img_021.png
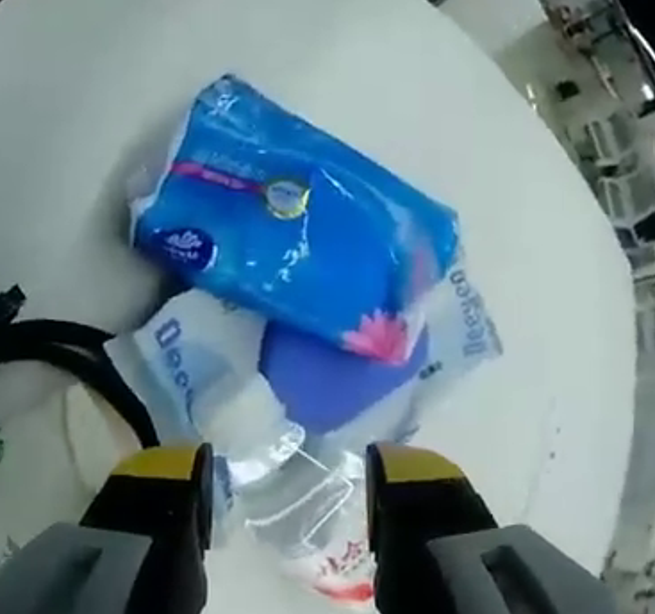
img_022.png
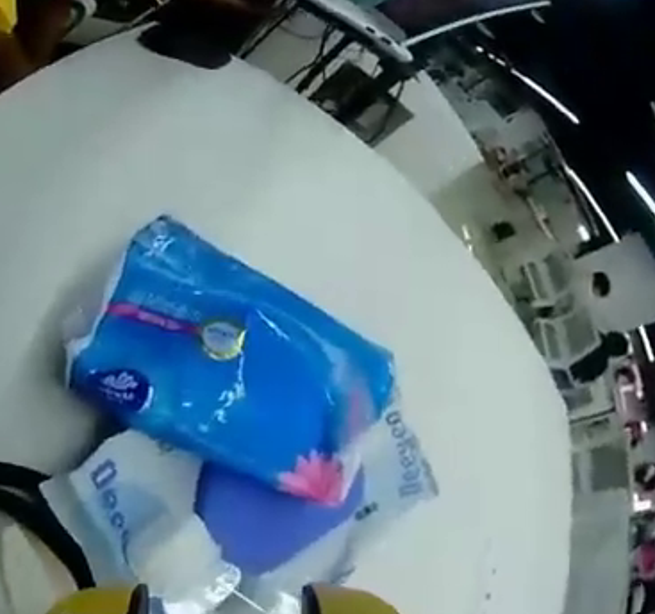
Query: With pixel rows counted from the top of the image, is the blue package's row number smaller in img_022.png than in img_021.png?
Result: No.
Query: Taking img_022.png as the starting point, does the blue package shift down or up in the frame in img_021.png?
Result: Up.
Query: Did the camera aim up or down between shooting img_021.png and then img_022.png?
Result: Up.
